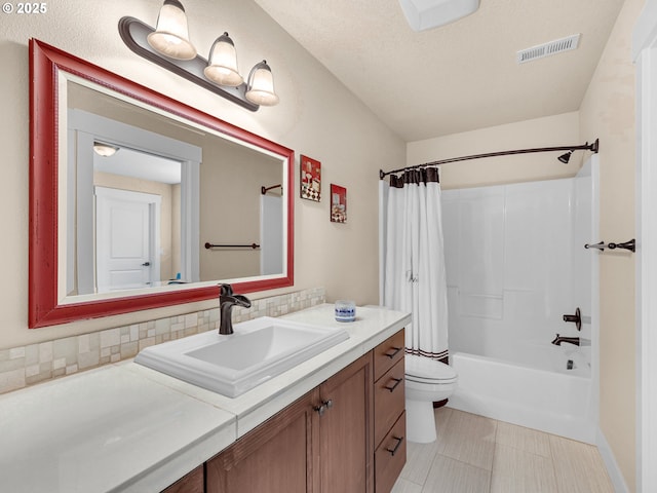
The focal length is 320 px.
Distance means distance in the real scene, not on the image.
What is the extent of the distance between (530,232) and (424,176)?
1201 millimetres

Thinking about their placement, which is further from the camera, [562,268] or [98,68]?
[562,268]

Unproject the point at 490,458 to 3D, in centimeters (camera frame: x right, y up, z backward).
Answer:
(95, -125, -189)

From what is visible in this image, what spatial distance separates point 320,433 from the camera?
3.39 ft

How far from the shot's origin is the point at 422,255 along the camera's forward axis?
2564 mm

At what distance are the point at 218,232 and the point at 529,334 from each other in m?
2.89

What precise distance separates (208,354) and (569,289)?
2.99 m

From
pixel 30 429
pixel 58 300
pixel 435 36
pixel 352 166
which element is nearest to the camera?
pixel 30 429

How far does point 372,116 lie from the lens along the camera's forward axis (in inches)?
111

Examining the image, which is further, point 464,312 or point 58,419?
point 464,312

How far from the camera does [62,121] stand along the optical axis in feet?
3.08

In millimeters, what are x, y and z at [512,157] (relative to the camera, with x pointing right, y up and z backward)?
(1775, 855, -3092)

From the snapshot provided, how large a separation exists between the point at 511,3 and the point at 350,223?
1550mm

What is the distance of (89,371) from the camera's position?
96cm

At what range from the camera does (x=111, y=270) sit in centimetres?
106

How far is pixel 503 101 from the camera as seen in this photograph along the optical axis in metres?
2.64

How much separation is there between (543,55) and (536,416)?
2.36 meters

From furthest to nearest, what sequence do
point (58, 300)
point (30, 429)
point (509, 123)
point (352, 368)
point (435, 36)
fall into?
point (509, 123) → point (435, 36) → point (352, 368) → point (58, 300) → point (30, 429)

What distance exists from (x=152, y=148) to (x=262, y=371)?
907mm

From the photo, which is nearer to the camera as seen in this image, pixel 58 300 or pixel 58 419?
pixel 58 419

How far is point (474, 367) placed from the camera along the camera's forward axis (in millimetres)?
2443

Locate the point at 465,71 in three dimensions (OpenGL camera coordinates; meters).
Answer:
(0.94, 1.21, -2.21)

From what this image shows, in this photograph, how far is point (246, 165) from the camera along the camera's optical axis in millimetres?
1575
